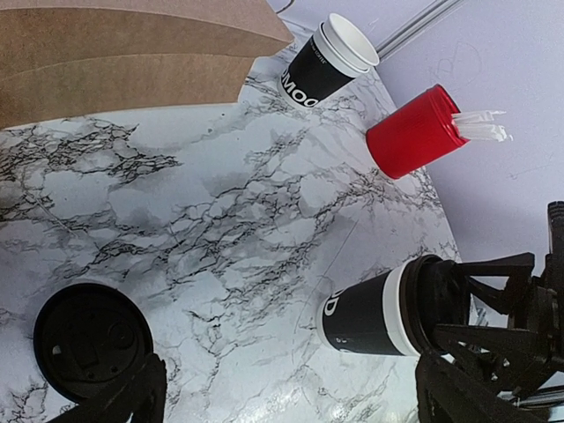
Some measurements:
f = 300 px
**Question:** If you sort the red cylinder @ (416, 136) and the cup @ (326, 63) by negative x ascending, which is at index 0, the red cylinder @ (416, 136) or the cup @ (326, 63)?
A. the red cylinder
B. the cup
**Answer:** A. the red cylinder

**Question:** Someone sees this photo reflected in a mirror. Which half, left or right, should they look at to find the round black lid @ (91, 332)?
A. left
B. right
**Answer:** B. right

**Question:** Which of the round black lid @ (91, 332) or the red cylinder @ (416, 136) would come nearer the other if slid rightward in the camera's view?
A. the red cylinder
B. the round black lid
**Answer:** B. the round black lid

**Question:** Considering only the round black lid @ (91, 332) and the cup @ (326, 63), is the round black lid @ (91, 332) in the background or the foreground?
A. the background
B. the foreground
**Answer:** B. the foreground

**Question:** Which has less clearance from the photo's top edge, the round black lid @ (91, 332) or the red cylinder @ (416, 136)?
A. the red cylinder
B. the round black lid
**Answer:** A. the red cylinder

